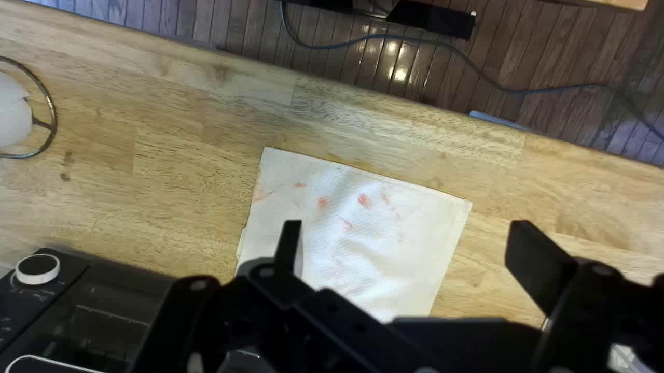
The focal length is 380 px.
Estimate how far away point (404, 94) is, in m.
1.353
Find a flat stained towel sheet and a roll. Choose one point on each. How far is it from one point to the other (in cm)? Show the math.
Flat stained towel sheet: pixel (363, 232), depth ~ 49.8 cm
Roll: pixel (13, 112), depth ~ 44.2 cm
Gap in the image plane ~ 43.5 cm
Depth gap = 49.8 - 44.2 = 5.6 cm
Distance = sqrt(gap in the image plane**2 + depth gap**2) = sqrt(43.5**2 + 5.6**2) = 43.9 cm
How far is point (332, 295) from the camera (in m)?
0.097
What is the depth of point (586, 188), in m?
0.479
